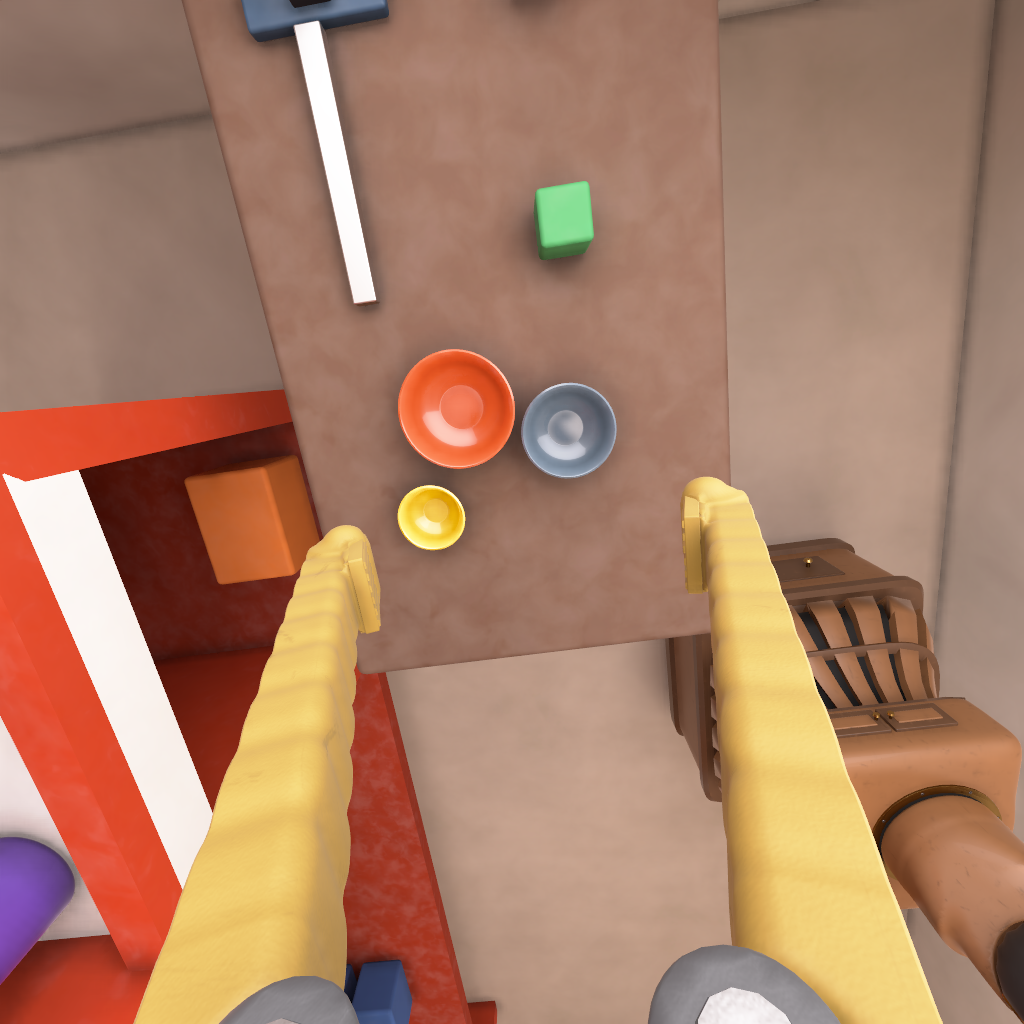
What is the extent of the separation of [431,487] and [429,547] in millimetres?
71

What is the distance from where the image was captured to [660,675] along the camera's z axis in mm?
1566

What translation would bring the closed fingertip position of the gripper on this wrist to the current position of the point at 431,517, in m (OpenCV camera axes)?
(-0.102, -0.008, 0.356)

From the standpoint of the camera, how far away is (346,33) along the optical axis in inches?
18.39

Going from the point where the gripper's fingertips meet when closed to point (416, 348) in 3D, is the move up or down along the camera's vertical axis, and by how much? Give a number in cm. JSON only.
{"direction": "up", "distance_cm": 19.3}

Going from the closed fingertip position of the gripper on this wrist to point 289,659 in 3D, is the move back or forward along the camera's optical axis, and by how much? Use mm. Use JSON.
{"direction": "back", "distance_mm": 103}

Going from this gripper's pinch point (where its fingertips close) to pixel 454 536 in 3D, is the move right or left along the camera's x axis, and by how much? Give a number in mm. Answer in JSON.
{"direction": "left", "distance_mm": 72}

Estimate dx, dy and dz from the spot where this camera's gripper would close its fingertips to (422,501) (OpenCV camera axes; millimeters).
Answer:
(-111, -26, 348)

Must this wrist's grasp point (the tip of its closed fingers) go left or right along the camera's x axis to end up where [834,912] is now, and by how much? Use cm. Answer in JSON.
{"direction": "right", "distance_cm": 3.0}

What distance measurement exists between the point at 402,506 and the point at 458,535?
0.231 ft

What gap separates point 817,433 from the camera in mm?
1351

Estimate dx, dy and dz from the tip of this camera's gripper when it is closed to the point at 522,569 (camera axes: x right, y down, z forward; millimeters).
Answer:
(7, 57, 380)

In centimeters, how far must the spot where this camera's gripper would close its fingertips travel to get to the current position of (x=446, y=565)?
39.4

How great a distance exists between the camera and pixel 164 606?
115.9 cm

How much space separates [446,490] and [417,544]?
0.07m

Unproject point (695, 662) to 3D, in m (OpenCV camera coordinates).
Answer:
(0.441, 0.361, 1.191)

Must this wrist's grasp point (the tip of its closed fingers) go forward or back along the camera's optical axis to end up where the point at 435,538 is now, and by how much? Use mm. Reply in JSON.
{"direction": "forward", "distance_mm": 349}

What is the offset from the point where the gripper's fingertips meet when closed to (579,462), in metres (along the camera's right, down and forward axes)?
(0.069, -0.069, 0.321)

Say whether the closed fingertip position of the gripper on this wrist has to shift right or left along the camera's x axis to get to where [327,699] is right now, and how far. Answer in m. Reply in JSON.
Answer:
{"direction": "left", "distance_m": 0.049}

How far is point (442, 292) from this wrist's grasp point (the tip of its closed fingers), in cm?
39.3
